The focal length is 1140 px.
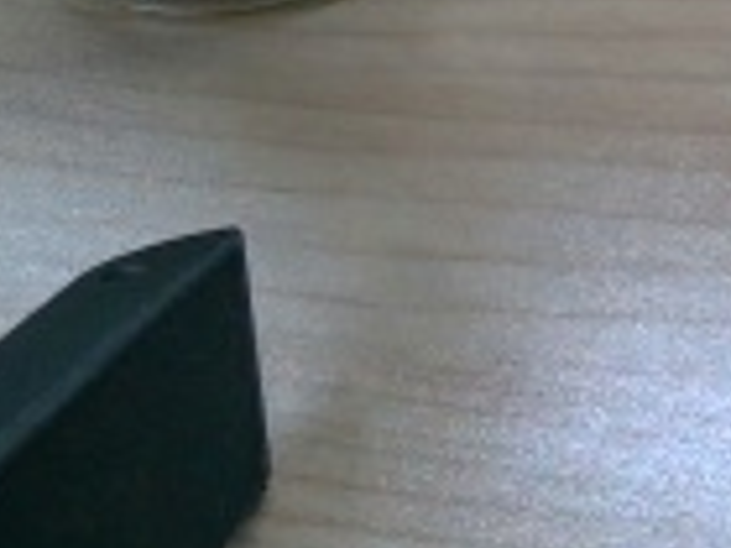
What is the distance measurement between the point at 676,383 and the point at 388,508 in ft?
0.090

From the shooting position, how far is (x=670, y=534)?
0.313 feet

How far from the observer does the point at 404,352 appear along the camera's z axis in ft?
0.355

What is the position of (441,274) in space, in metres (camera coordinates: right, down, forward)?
(0.008, 0.000, 0.111)

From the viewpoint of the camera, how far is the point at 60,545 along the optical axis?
70 mm

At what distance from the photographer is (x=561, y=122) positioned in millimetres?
115

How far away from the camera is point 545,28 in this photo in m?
0.121

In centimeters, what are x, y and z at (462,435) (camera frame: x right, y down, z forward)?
(0.9, 1.4, 10.3)

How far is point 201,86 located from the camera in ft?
0.416

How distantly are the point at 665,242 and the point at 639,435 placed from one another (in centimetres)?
1.9

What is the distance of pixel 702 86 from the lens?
0.113 meters

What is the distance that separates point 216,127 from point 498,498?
50mm

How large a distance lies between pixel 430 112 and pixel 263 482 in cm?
4.1

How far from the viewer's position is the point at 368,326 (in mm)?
110

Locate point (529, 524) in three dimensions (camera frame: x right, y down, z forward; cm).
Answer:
(1.4, 2.2, 9.9)

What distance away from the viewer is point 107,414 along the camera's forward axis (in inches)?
2.89

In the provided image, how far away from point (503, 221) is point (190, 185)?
0.105 ft

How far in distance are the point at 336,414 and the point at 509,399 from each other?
0.016 meters
